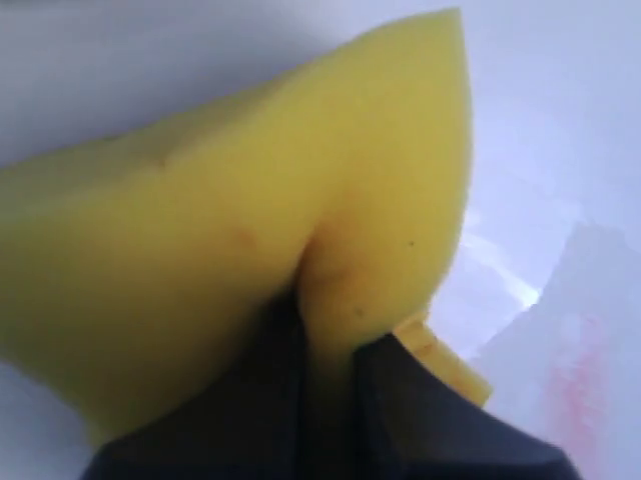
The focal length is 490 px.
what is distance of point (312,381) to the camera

about 9.7 cm

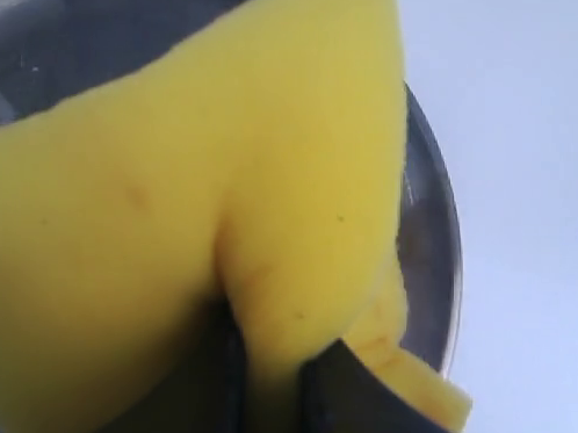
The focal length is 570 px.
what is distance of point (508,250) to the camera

about 22.7 cm

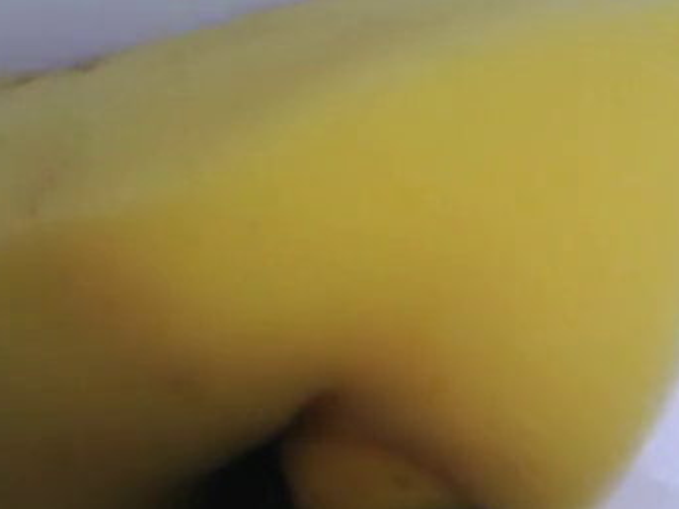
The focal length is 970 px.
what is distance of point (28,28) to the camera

about 12.7 cm

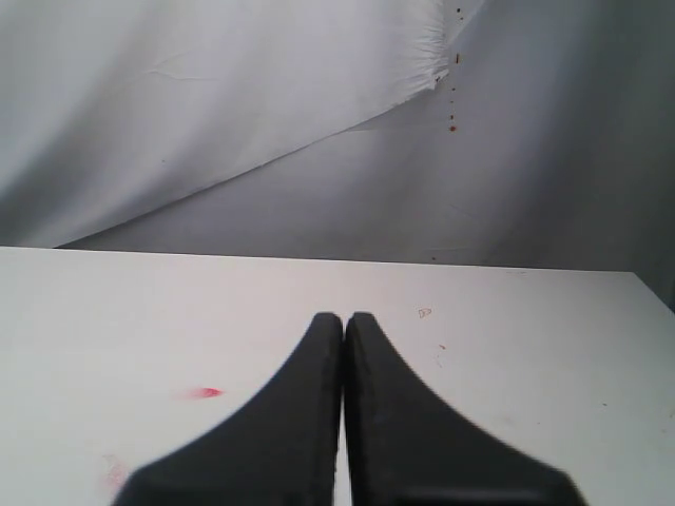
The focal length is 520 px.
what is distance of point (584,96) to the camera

about 84.8 cm

